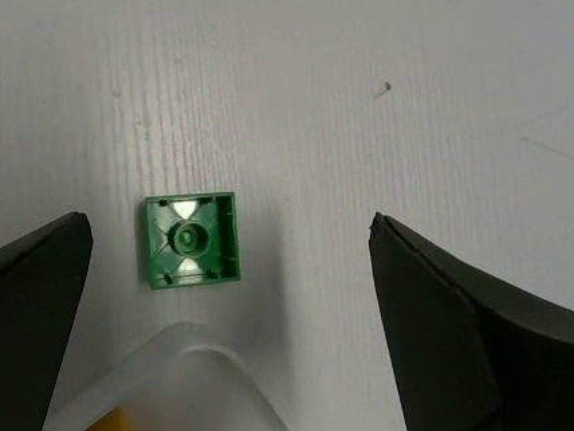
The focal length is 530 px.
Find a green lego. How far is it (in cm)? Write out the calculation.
Pixel: (189, 228)
Opposite edges: (146, 243), (237, 235)
Apparent size = √((237 − 146)² + (243 − 235)²) = 91 px
True size ≈ 3.4 cm
Depth = focal length × true size ÷ apparent size = 530 × 3.4 ÷ 91 = 19.8 cm
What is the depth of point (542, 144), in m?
0.250
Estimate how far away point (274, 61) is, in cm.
22.0
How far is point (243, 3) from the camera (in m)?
0.219
